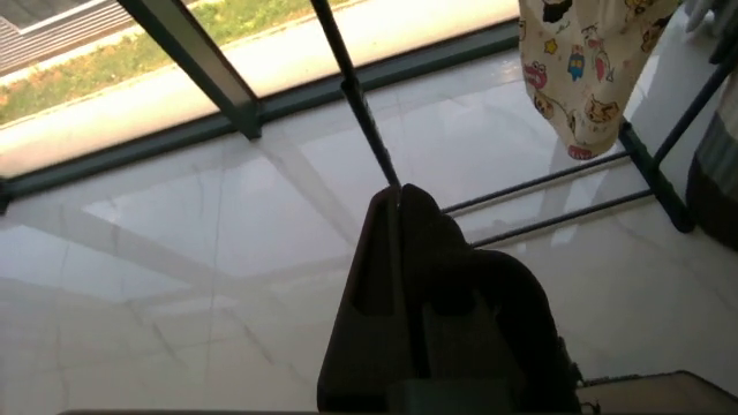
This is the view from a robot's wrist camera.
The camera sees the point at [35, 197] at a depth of 147.0cm.
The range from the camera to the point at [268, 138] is 135.6cm.
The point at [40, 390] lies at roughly 117.3cm from the camera.
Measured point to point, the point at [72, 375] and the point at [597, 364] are 153.2cm apart.
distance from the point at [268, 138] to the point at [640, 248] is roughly 120.6cm
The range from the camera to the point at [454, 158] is 120.6cm.
